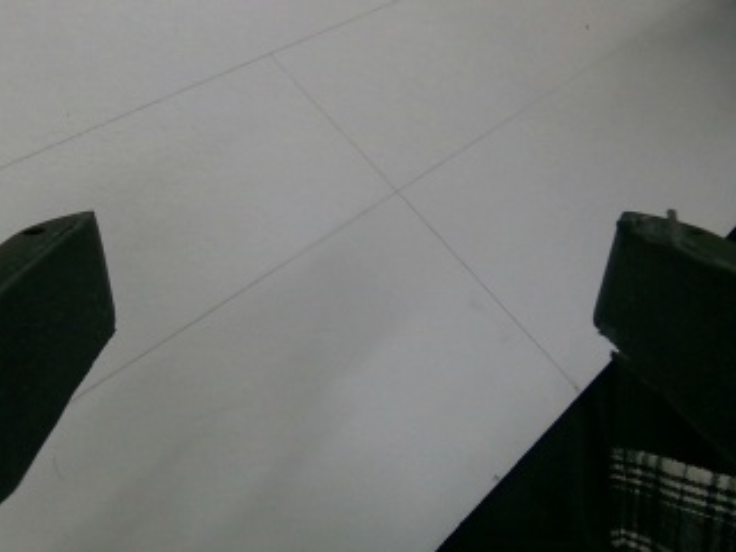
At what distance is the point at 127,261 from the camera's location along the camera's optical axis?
17.4 cm

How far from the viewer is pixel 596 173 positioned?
0.836ft

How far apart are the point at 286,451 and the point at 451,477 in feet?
0.189

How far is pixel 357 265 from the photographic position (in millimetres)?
199

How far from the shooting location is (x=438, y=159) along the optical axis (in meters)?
0.233

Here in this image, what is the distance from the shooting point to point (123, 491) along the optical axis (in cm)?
14.4

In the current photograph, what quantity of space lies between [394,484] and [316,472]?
0.027 m

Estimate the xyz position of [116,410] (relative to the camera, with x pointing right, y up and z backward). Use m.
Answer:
(-0.081, -0.043, -0.153)

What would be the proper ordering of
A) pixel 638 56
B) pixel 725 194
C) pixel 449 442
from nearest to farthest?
pixel 449 442
pixel 725 194
pixel 638 56

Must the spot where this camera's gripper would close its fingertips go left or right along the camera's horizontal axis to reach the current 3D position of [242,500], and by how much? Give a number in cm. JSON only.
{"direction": "left", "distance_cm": 3.4}

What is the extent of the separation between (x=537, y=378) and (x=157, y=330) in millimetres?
143

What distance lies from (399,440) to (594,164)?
0.172 m

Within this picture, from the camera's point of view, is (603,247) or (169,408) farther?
(603,247)

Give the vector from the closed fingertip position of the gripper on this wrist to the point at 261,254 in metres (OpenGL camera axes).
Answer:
(-0.036, 0.004, -0.082)

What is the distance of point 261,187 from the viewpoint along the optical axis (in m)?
0.202

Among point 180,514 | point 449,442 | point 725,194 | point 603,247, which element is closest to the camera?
point 180,514

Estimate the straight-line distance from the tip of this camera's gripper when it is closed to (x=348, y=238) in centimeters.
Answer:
9.6

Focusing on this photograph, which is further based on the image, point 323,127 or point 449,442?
point 323,127

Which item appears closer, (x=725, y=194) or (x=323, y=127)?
(x=323, y=127)

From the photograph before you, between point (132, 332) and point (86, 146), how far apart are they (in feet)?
0.268

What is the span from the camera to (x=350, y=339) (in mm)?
185

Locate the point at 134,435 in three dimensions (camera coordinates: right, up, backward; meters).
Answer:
(-0.074, -0.051, -0.151)

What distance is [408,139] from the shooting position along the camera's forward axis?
23.3 cm

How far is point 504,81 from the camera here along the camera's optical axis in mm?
266

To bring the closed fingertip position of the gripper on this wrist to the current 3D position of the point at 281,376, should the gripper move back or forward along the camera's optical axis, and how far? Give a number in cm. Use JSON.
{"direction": "forward", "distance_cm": 6.5}

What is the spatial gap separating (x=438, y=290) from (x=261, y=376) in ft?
0.256

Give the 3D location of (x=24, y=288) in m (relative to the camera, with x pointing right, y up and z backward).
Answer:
(-0.047, -0.002, -0.063)
